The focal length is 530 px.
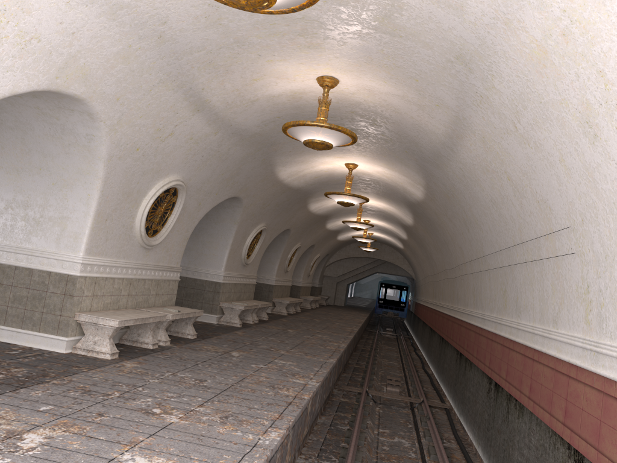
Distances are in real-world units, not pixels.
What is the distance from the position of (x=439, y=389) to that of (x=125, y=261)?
9.70 m

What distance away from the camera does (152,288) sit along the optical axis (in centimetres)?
895

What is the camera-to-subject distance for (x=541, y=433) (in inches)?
226

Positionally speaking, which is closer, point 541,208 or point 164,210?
point 541,208

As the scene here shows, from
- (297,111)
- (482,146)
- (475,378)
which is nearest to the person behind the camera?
(482,146)

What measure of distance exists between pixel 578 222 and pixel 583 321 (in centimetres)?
87

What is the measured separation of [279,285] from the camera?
19.5 metres

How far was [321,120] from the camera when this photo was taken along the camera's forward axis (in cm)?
699

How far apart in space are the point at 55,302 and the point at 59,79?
9.92 feet

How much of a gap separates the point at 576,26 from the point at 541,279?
3.31m

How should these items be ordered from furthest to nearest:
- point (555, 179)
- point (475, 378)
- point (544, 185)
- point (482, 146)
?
point (475, 378) → point (482, 146) → point (544, 185) → point (555, 179)

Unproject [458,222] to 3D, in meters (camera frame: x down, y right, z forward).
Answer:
(-0.18, 2.89, 10.31)

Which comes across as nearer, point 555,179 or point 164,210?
point 555,179

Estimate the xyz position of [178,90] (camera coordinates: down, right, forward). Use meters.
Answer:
(-1.72, -1.58, 6.51)

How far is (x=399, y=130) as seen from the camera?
8337 mm

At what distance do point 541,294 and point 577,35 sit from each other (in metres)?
3.35

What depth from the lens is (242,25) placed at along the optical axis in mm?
5618

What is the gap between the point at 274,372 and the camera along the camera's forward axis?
7533mm

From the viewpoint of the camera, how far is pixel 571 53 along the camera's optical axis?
11.6 feet

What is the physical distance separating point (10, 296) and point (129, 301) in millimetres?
1743

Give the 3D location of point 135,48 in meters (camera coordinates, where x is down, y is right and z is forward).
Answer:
(-1.85, -1.75, 5.39)

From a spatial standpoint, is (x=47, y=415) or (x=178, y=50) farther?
(x=178, y=50)

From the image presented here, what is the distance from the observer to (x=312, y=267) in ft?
87.2
